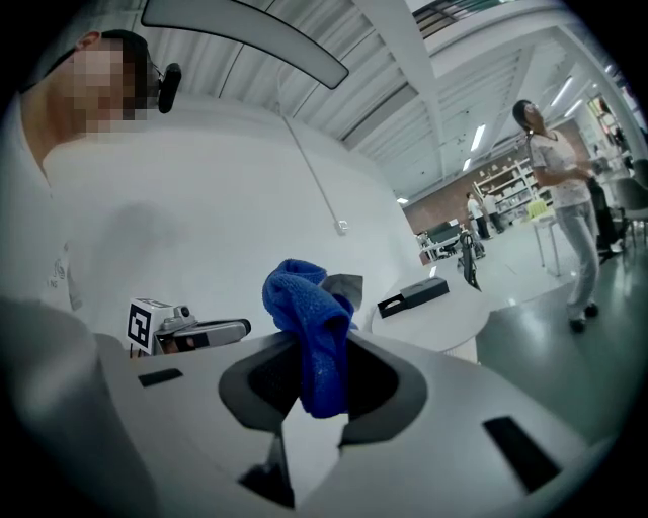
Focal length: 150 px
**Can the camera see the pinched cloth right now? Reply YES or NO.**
YES

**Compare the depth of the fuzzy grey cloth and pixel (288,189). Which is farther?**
Fuzzy grey cloth not found

